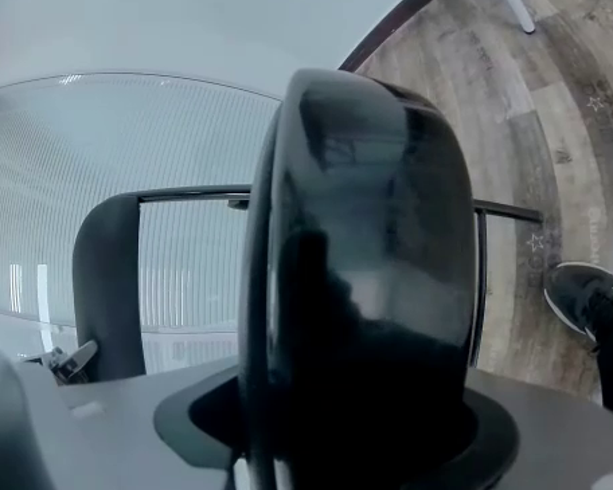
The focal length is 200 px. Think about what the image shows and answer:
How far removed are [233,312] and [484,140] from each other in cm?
101.0

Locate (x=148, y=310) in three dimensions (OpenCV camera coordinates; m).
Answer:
(-0.597, 0.234, 0.648)

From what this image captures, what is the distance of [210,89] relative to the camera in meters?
0.811

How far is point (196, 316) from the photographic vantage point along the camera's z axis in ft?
2.393

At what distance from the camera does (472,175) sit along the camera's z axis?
0.403 meters

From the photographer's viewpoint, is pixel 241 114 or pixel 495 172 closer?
pixel 495 172

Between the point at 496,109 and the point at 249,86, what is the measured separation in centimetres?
103.6

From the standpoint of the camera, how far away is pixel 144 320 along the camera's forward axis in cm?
63.5

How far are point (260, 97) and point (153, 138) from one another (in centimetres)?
52.9

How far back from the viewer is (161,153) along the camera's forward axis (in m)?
0.723

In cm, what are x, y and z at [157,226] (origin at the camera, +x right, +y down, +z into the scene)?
(-56.9, -7.8, 70.1)

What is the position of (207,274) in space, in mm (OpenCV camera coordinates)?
(-390, 112, 765)

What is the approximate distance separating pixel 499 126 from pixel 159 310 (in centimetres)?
120.0

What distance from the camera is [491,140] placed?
35.4cm

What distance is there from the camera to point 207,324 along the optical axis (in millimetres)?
744

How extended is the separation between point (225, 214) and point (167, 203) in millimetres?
234

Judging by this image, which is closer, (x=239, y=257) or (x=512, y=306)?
(x=512, y=306)

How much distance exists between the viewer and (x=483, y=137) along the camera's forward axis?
14.71 inches

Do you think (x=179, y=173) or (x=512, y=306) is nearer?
(x=512, y=306)

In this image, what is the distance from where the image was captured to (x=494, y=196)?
0.352 metres

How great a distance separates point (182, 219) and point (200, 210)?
0.268 feet
